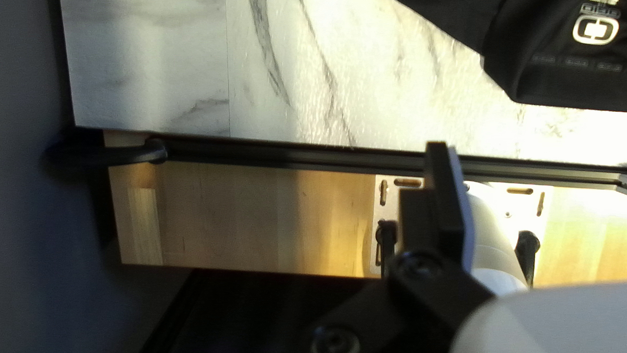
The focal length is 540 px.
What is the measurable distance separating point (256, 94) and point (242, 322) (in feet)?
1.548

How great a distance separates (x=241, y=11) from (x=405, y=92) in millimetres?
173

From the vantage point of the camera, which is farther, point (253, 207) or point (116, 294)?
point (116, 294)

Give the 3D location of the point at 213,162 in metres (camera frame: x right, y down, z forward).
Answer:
(-0.100, -0.014, 0.566)

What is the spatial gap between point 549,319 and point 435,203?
4.6 cm

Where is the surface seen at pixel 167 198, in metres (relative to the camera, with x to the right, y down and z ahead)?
(-0.157, 0.024, 0.613)

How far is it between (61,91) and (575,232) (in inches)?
21.76

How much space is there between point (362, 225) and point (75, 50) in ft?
1.102

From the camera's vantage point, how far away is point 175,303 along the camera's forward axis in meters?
0.906

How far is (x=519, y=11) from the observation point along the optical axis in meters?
0.460

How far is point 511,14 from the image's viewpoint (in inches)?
18.14

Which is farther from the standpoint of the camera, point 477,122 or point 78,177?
point 78,177

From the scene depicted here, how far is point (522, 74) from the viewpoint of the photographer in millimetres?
486

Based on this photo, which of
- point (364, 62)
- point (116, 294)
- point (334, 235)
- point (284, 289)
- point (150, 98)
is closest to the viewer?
point (364, 62)

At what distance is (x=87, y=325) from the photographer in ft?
2.207

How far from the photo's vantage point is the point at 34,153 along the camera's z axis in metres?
0.549

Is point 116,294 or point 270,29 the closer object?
point 270,29

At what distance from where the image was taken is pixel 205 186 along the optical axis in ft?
1.971

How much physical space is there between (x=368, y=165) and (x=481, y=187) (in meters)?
0.121

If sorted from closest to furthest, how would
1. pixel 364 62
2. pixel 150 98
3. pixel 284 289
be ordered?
pixel 364 62
pixel 150 98
pixel 284 289

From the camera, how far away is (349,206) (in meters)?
0.583

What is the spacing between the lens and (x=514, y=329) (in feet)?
0.226

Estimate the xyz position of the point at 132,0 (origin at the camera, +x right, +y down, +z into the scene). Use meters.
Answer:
(-0.167, -0.164, 0.525)
